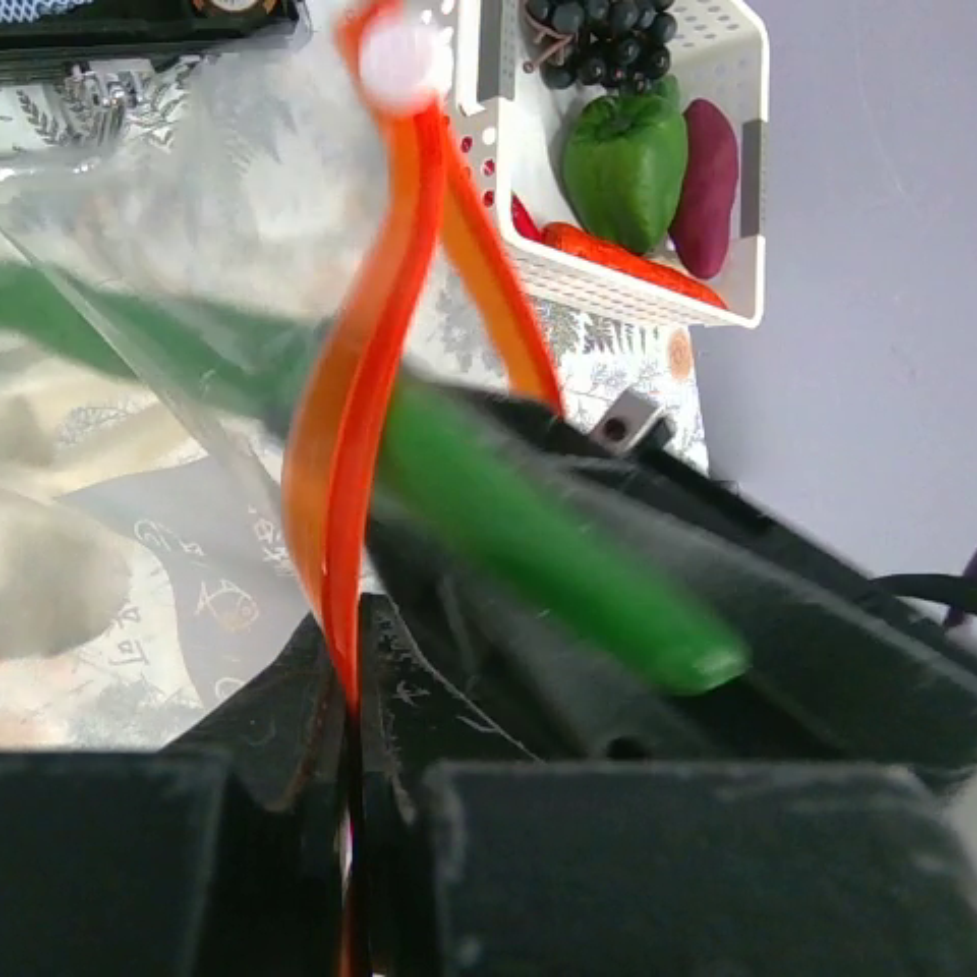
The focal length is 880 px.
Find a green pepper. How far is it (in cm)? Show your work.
Position in the image: (623, 161)
Edges: (610, 95), (646, 250)
Apparent size = sqrt((646 - 610)^2 + (250 - 95)^2) = 159 px
Actual size: about 9.8 cm
Distance = focal length * actual size / apparent size = 880 * 9.8 / 159 = 54.2 cm
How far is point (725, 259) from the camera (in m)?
0.59
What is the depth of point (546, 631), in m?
0.13
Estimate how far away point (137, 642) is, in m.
0.36
